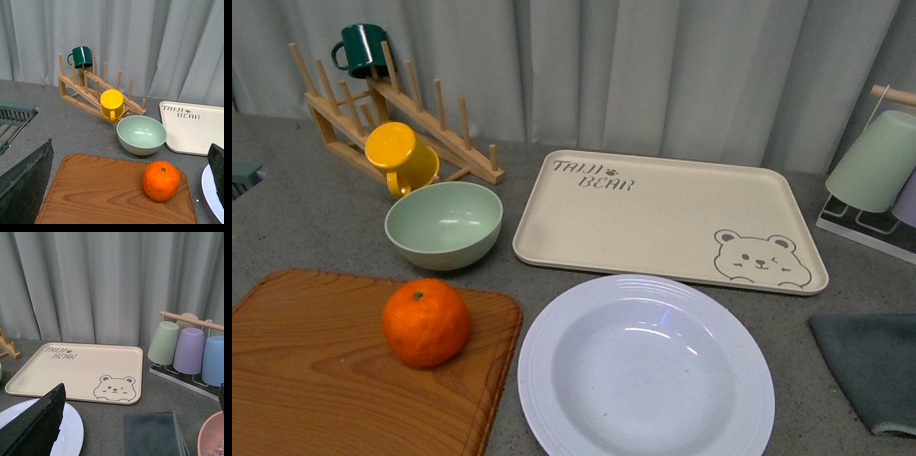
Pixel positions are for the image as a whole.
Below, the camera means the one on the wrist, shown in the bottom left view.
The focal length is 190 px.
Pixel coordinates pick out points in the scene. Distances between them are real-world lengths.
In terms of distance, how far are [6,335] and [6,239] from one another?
378 mm

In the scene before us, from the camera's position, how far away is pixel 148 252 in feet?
1.886

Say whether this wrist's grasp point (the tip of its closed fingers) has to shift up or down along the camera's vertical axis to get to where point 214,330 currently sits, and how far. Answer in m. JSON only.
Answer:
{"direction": "up", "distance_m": 0.061}

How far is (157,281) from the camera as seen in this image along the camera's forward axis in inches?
23.66

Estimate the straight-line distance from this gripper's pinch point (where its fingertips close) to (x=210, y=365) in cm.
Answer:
38.8

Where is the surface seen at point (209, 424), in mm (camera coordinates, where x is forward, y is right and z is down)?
(300, 164, 136)

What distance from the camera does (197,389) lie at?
1.597 ft

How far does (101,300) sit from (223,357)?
42.5 cm

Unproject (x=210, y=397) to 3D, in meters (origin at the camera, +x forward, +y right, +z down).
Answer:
(0.469, 0.258, 0.142)

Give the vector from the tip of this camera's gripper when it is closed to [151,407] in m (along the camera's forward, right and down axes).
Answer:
(0.351, 0.083, 0.133)

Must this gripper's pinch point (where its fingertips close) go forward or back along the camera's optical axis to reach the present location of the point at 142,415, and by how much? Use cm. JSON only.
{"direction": "forward", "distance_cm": 31.6}

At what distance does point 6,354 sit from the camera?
69.7 cm

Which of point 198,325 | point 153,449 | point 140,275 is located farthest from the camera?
point 140,275

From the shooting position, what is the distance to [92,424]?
419 millimetres

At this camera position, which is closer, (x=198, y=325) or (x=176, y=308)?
(x=198, y=325)

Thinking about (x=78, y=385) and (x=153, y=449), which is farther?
(x=78, y=385)

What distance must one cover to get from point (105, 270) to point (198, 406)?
480 millimetres

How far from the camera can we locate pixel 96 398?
0.487 meters

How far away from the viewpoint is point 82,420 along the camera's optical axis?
433 millimetres

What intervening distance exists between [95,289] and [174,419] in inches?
18.64

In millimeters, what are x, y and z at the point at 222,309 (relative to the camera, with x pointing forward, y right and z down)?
(612, 377, -118)

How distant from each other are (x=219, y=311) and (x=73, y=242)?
1.729 feet

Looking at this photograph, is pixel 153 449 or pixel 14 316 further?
pixel 14 316

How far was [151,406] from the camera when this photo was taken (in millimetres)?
454

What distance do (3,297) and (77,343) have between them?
0.314 meters

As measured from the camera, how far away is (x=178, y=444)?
353 millimetres

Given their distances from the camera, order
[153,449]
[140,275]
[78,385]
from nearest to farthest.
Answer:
[153,449]
[78,385]
[140,275]
